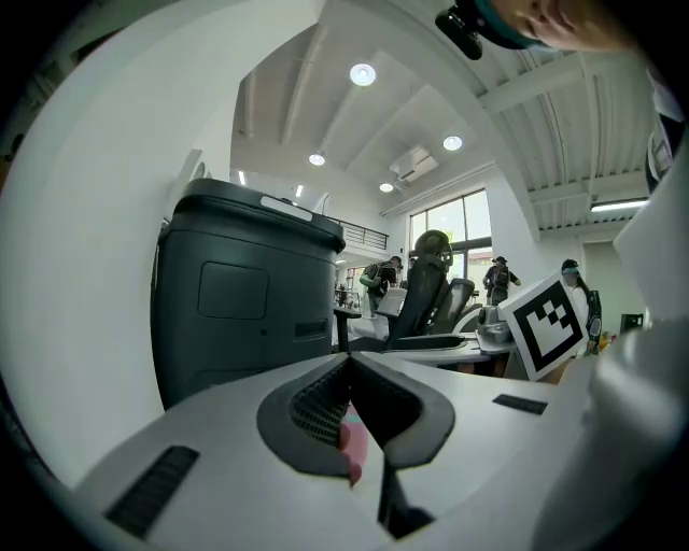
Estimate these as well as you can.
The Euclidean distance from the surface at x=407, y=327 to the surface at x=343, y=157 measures 20.7 feet.
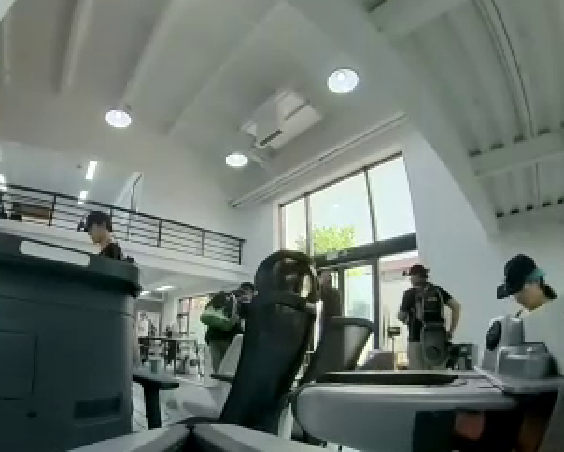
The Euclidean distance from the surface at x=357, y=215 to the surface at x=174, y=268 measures 13.8 feet.
